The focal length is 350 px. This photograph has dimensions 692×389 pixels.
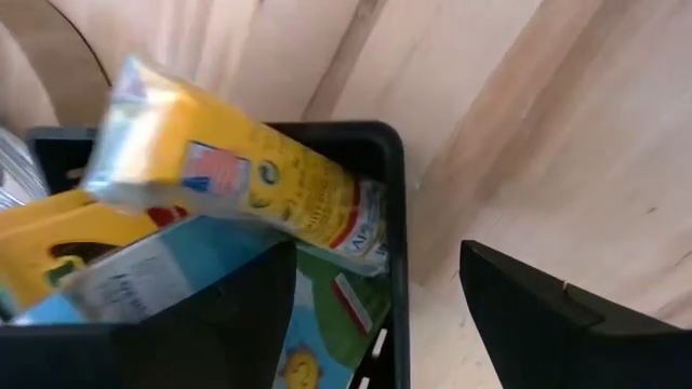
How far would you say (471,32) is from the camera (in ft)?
0.374

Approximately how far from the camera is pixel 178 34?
15.9cm

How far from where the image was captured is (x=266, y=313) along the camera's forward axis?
80 millimetres

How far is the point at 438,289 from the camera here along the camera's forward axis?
15.1cm

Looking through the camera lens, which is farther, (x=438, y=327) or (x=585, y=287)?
(x=438, y=327)

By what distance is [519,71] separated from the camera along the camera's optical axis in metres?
0.112

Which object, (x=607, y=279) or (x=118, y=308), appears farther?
(x=607, y=279)

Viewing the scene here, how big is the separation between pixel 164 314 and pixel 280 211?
3.2 cm

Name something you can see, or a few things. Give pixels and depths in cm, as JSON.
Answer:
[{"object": "yellow crayon box", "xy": [238, 172], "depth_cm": 7.2}, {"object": "black box", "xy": [395, 205], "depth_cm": 8.9}]

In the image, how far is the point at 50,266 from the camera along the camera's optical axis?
85 mm

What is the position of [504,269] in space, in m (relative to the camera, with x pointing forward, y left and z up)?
(0.082, -0.037, -0.017)

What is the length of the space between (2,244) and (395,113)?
119 millimetres

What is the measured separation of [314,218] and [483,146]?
0.070 metres

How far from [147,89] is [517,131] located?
109mm

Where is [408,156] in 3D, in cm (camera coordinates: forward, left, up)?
(13.6, -2.3, 1.6)

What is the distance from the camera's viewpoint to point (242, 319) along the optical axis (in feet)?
0.220

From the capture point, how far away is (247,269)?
0.083m

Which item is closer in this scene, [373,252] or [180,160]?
[180,160]
